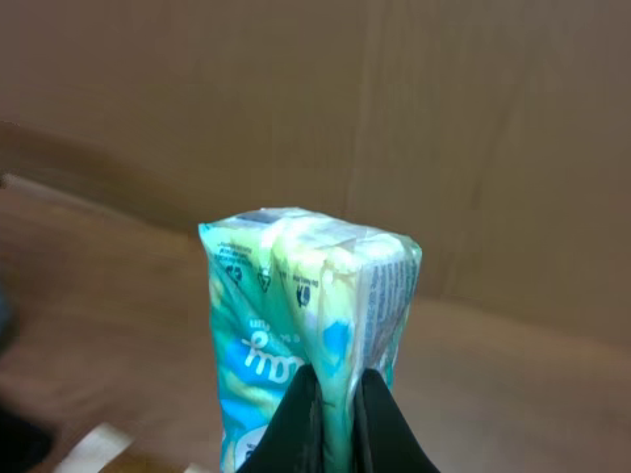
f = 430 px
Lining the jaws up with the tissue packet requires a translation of 7 millimetres to the left and 30 millimetres up.
